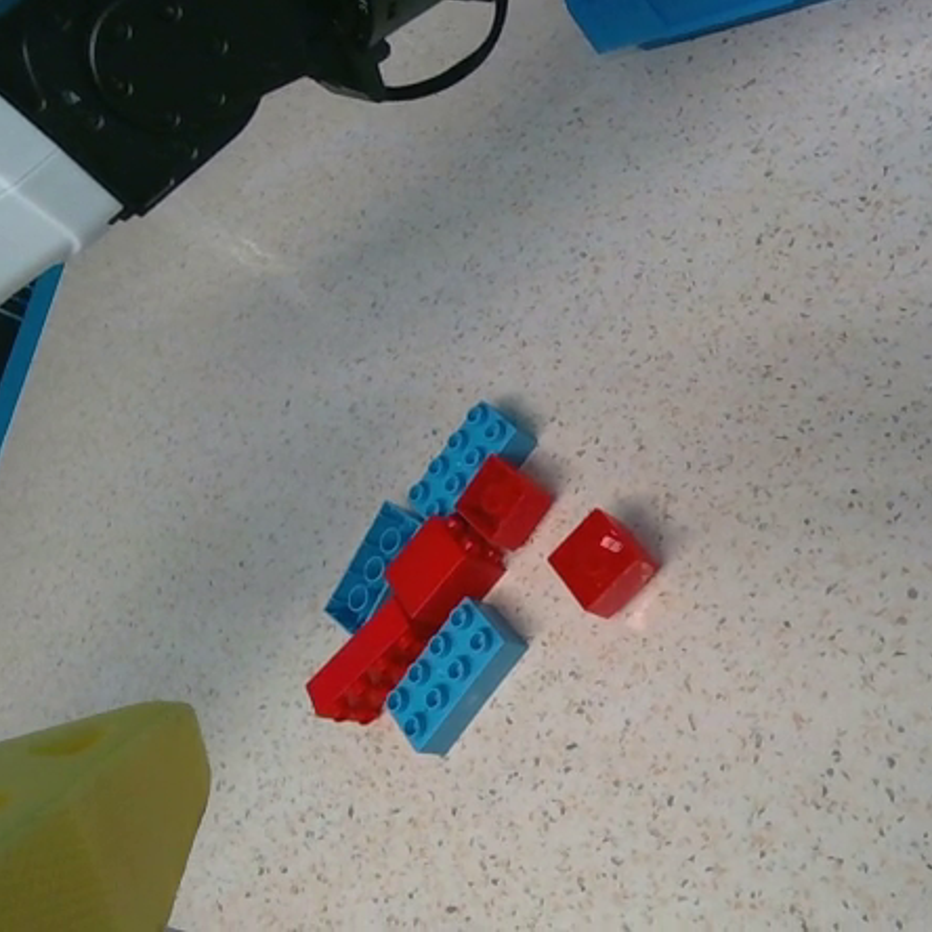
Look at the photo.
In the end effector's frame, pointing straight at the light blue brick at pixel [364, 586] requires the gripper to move down.
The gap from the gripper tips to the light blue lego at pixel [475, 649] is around 27.0 cm.
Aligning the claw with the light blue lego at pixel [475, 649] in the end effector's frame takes 4.3 cm left and 16.6 cm down.
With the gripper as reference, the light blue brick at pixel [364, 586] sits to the left.
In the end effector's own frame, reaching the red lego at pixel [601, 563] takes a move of 1.0 cm right, 12.2 cm down and 21.0 cm forward.
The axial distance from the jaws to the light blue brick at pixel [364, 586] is 26.1 cm.
